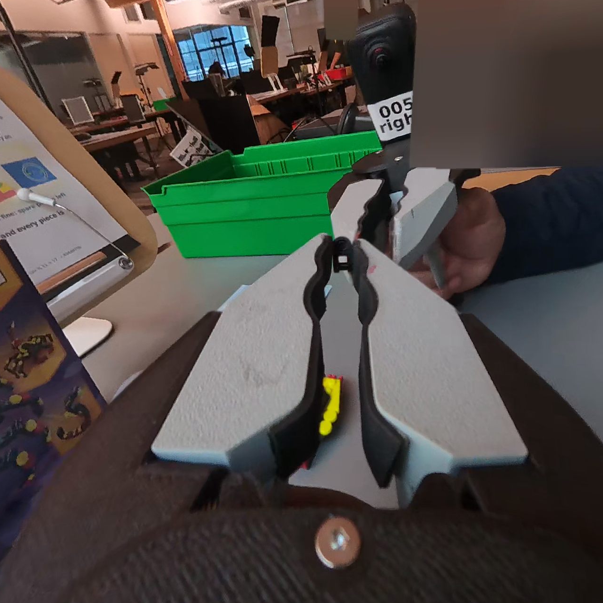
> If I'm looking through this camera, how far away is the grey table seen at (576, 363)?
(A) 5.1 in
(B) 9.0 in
B
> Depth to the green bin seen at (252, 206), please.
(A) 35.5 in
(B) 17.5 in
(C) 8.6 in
B
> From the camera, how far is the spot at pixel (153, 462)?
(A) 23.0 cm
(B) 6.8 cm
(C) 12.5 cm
B
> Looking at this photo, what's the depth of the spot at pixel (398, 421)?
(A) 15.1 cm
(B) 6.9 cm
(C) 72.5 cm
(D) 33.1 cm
B
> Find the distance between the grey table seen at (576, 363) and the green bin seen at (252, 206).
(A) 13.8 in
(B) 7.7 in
A
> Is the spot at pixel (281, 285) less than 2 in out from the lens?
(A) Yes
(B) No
B
